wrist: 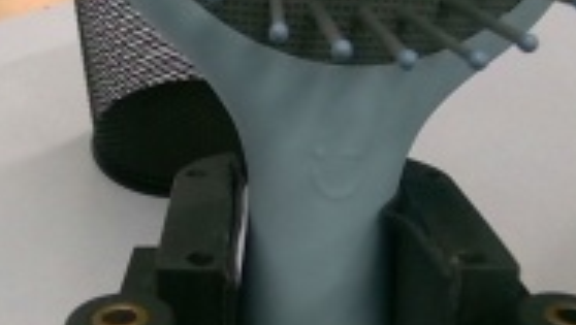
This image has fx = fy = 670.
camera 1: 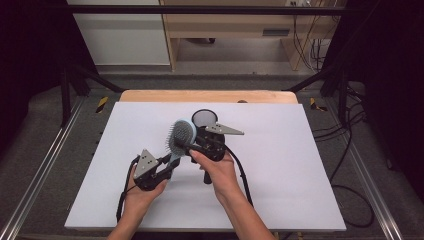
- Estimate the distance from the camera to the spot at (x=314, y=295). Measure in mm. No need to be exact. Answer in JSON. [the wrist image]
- {"estimate_mm": 88}
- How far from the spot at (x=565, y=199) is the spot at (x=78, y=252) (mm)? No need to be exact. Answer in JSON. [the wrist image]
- {"estimate_mm": 190}
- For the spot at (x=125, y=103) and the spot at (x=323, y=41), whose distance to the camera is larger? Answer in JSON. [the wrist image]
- {"estimate": "spot at (x=125, y=103)"}
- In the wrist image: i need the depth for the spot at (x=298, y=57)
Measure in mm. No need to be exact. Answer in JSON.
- {"estimate_mm": 85}
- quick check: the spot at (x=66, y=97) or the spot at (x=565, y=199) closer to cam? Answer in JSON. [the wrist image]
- {"estimate": "spot at (x=565, y=199)"}
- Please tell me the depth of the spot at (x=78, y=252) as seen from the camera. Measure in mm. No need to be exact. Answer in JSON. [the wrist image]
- {"estimate_mm": 239}
